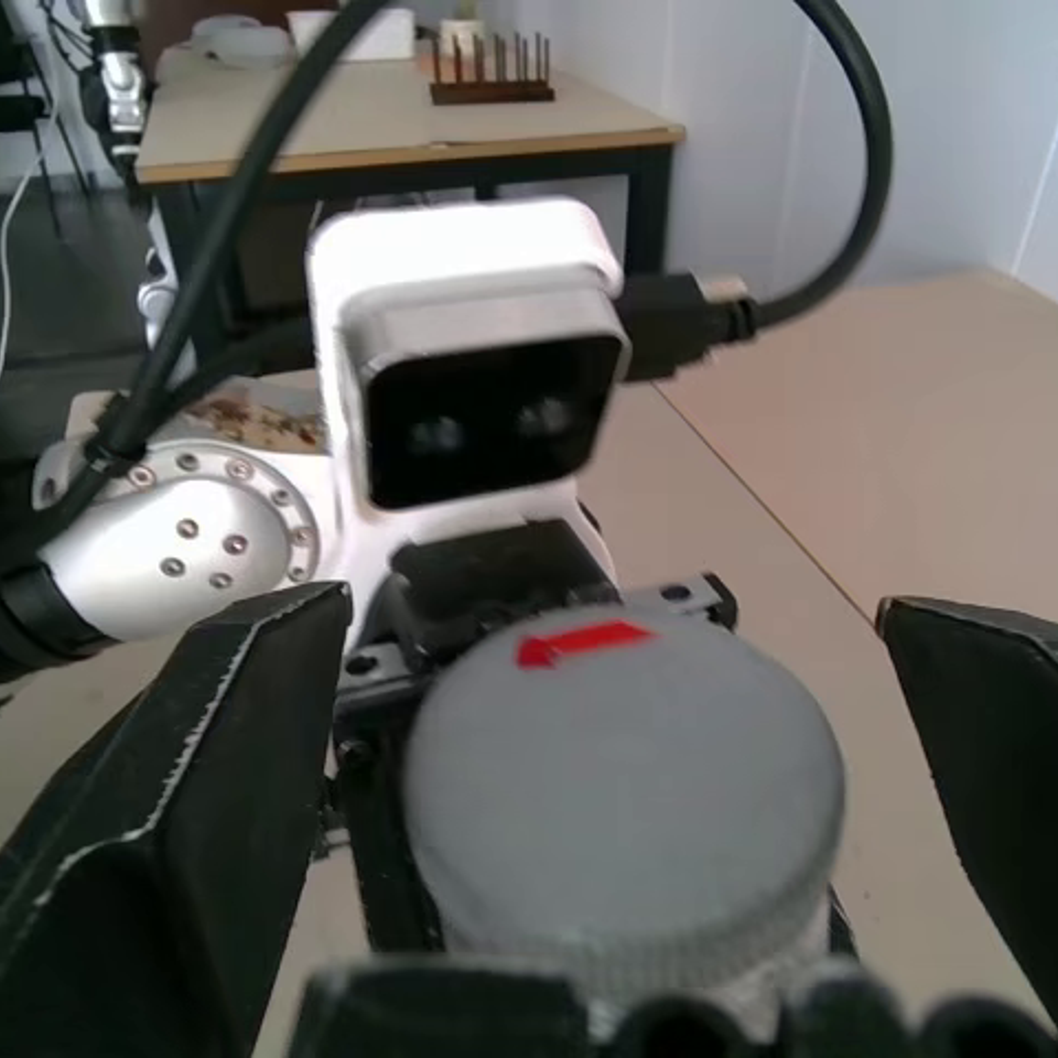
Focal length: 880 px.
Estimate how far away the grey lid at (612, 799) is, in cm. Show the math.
Actual size ≈ 4.5 cm
Edge pixels: (406, 799), (843, 799)
Apparent size = 843 − 406 = 437 px
Distance = focal length × actual size ÷ apparent size = 880 × 4.5 ÷ 437 = 9.1 cm
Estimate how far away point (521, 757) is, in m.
0.091
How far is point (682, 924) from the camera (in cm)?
7.6
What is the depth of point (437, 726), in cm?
9.9
